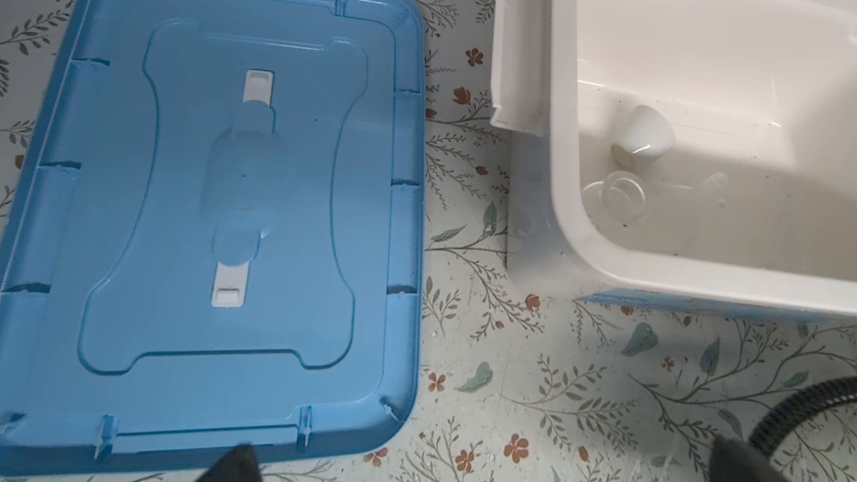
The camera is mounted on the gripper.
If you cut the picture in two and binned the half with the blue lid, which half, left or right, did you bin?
left
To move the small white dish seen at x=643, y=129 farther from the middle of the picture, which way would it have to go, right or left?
right
